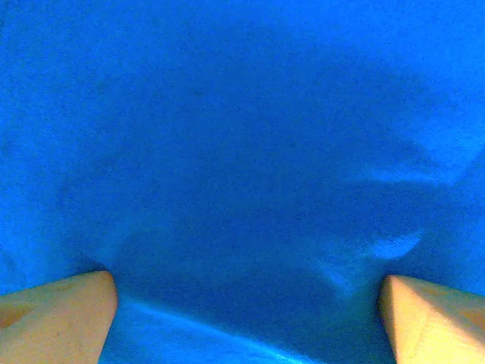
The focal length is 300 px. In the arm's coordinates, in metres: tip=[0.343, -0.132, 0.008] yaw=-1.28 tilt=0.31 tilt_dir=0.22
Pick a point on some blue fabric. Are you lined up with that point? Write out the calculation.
Blue fabric: pixel (255, 159)
Where the gripper would land: (246, 290)
Gap right in the picture: about 0.002 m
Gap up in the picture: about 0.041 m
Picture right, in the arm's axes = (cos(yaw), sin(yaw)) = (cos(-1.28), sin(-1.28)) = (0.287, -0.958)
Picture up, in the arm's axes = (-sin(yaw), cos(yaw)) = (0.958, 0.287)
Move = gap right * picture right + gap up * picture up = 0.002 * (0.287, -0.958) + 0.041 * (0.958, 0.287) = (0.040, 0.010) m
New position = tip + move = (0.343, -0.132) + (0.040, 0.010) = (0.383, -0.122) m
Length of the move = sqrt(0.040^2 + 0.010^2) = 0.041 m
Lined up (within 0.02 m)? 0.041 >= 0.02, so no
